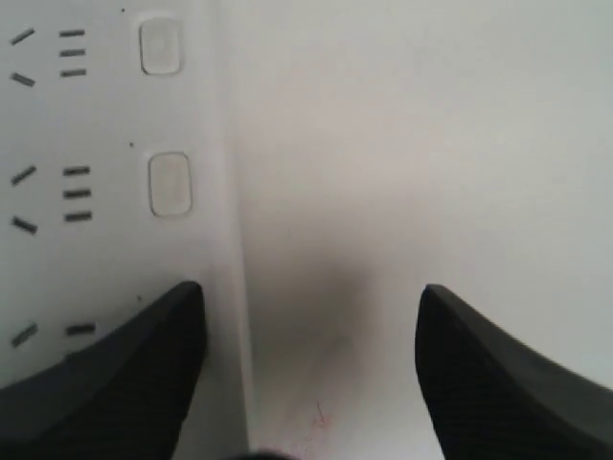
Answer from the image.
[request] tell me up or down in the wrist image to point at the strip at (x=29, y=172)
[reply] Up.
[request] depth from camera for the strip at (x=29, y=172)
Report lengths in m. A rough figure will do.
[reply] 0.13 m.
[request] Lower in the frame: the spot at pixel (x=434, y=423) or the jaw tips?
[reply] The spot at pixel (x=434, y=423).
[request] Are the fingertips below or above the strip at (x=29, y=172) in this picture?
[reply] Below.
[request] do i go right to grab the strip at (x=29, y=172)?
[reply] No.
